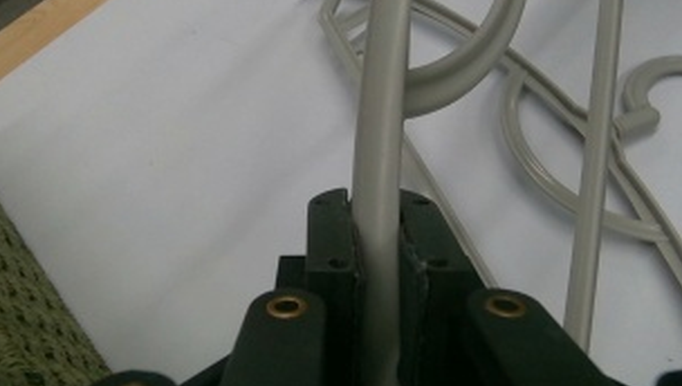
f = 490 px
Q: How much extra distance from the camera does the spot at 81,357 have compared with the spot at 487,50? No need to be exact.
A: How much farther the spot at 81,357 is than the spot at 487,50 from the camera: 10 centimeters.
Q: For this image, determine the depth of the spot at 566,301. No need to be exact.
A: The spot at 566,301 is at a depth of 22 centimeters.
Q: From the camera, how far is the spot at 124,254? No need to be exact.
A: The estimated depth of the spot at 124,254 from the camera is 27 centimeters.
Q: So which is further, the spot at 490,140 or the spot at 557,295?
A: Comparing the spot at 557,295 and the spot at 490,140, the more distant object is the spot at 490,140.
